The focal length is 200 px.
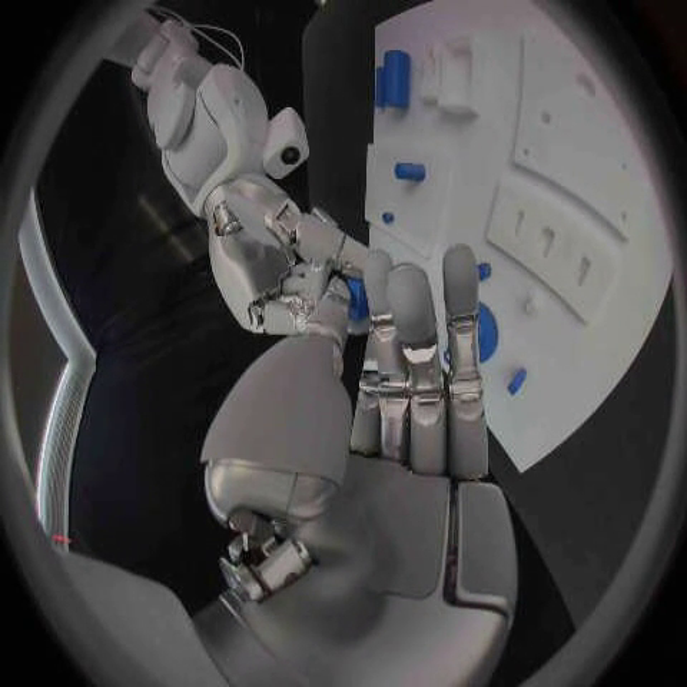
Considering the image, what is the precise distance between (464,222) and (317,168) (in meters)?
0.456

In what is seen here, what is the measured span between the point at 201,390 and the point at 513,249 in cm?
98.6

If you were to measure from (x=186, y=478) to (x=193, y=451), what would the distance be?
8.7 centimetres

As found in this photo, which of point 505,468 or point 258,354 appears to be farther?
point 258,354

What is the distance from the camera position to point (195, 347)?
2.725ft

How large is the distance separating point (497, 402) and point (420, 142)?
0.270 metres

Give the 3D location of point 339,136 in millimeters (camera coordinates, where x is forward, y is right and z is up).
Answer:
(317, -12, 341)

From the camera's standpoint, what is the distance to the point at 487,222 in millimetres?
145

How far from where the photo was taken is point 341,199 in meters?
0.401

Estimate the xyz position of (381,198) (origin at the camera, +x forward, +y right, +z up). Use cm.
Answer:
(25.8, 5.3, 17.3)

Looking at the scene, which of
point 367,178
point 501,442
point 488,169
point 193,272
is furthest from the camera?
point 193,272

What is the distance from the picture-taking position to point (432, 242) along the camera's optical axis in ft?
0.696

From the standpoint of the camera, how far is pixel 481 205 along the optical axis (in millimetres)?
145

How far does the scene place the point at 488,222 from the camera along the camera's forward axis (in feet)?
0.469

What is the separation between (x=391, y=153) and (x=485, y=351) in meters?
0.231

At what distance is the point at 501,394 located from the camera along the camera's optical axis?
18.2 cm

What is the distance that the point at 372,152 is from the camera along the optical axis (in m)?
0.236

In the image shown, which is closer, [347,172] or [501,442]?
[501,442]

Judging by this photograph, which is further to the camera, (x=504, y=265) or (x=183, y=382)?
(x=183, y=382)

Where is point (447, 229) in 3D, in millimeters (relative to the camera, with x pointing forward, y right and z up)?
(193, 117, 105)

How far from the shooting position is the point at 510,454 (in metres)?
0.180

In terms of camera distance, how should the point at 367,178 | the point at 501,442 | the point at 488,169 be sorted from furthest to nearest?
the point at 367,178 > the point at 501,442 > the point at 488,169

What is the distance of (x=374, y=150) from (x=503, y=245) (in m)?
0.211
